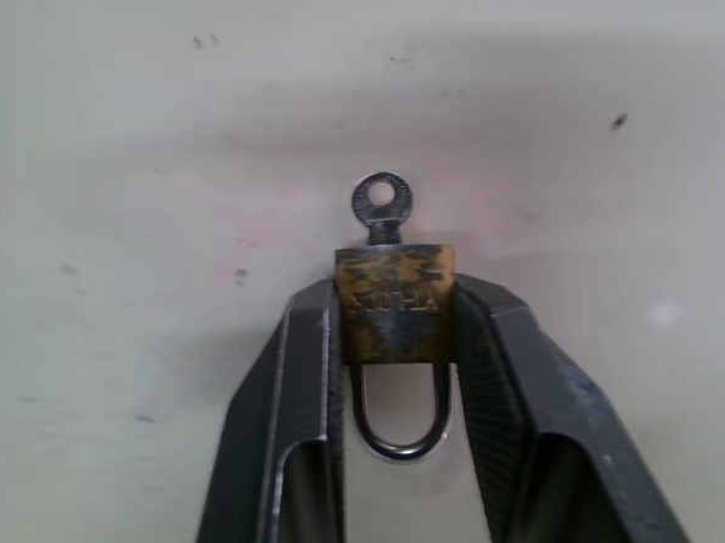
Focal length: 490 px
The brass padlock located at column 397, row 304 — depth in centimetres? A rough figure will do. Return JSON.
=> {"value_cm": 9}
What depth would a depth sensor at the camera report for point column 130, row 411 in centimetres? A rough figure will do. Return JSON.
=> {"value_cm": 10}
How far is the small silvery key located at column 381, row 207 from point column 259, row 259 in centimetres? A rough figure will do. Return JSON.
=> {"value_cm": 3}
